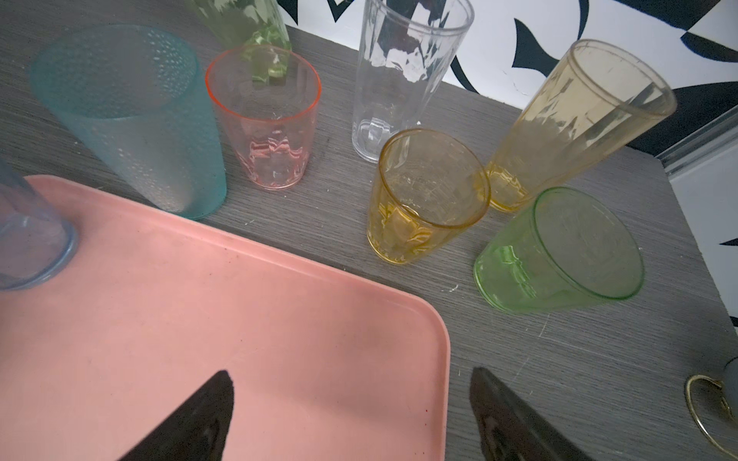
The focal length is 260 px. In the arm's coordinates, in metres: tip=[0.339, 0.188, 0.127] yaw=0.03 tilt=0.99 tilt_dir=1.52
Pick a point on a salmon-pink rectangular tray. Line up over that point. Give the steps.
Salmon-pink rectangular tray: at (173, 301)
Where the gripper would land: (331, 384)
Offset right in the picture ≈ -0.124 m
Offset up in the picture ≈ 0.053 m
Picture right, in the arm's axes = (cos(yaw), sin(yaw)) = (cos(0.03), sin(0.03)) = (1.000, 0.030)
Picture up, in the arm's axes = (-sin(yaw), cos(yaw)) = (-0.030, 1.000)
Move = offset right · picture right + offset up · picture up = -0.124 · (1.000, 0.030) + 0.053 · (-0.030, 1.000) = (-0.126, 0.049) m
New position = tip + move = (0.339, 0.188) + (-0.126, 0.049) = (0.213, 0.237) m
Distance to move = √((-0.126)² + 0.049²) = 0.135 m
Lined up before moving (within 0.02 m)? 0.135 ≥ 0.02, so no
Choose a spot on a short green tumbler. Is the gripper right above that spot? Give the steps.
Short green tumbler: at (542, 252)
Where the gripper would land: (331, 384)
Offset right in the picture ≈ 0.133 m
Offset up in the picture ≈ 0.071 m
Picture right, in the arm's axes = (cos(yaw), sin(yaw)) = (cos(0.03), sin(0.03)) = (1.000, 0.030)
Picture up, in the arm's axes = (-sin(yaw), cos(yaw)) = (-0.030, 1.000)
Move = offset right · picture right + offset up · picture up = 0.133 · (1.000, 0.030) + 0.071 · (-0.030, 1.000) = (0.131, 0.075) m
New position = tip + move = (0.339, 0.188) + (0.131, 0.075) = (0.470, 0.263) m
Distance to move = √(0.131² + 0.075²) = 0.151 m
Lined up (within 0.02 m)? 0.151 ≥ 0.02, so no
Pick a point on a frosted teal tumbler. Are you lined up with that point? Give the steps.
Frosted teal tumbler: at (116, 79)
Where the gripper would land: (331, 384)
Offset right in the picture ≈ -0.156 m
Offset up in the picture ≈ 0.168 m
Picture right, in the arm's axes = (cos(yaw), sin(yaw)) = (cos(0.03), sin(0.03)) = (1.000, 0.030)
Picture up, in the arm's axes = (-sin(yaw), cos(yaw)) = (-0.030, 1.000)
Move = offset right · picture right + offset up · picture up = -0.156 · (1.000, 0.030) + 0.168 · (-0.030, 1.000) = (-0.161, 0.163) m
New position = tip + move = (0.339, 0.188) + (-0.161, 0.163) = (0.178, 0.351) m
Distance to move = √((-0.161)² + 0.163²) = 0.229 m
Lined up (within 0.02 m)? 0.229 ≥ 0.02, so no
